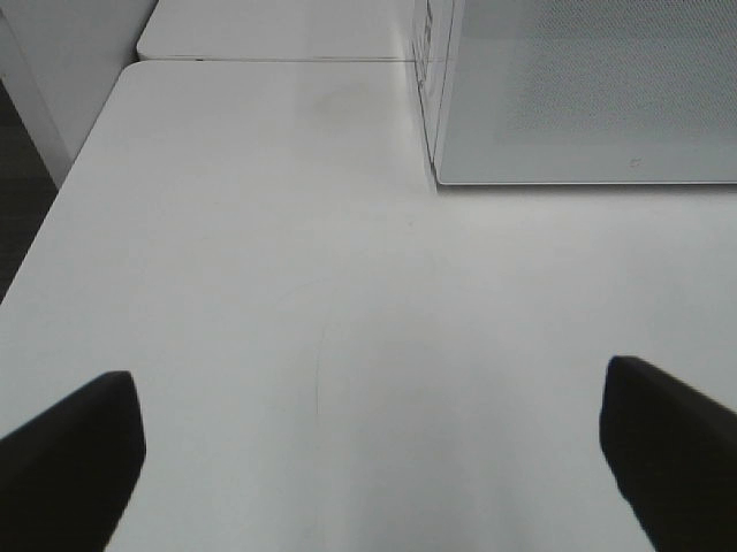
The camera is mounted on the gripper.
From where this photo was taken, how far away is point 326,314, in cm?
The z-distance from the camera to point 326,314 is 44.7 cm.

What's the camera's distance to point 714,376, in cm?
The camera is separated from point 714,376 by 41.5 cm.

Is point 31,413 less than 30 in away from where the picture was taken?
yes

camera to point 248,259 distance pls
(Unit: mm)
Relative to the camera, point 248,259 sits at a depth of 484 mm.

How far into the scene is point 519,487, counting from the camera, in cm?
From the viewpoint of this photo, point 519,487 is 35.9 cm away.

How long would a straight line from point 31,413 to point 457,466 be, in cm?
Point 457,466 lies at a distance from point 31,413 of about 28.7 cm.

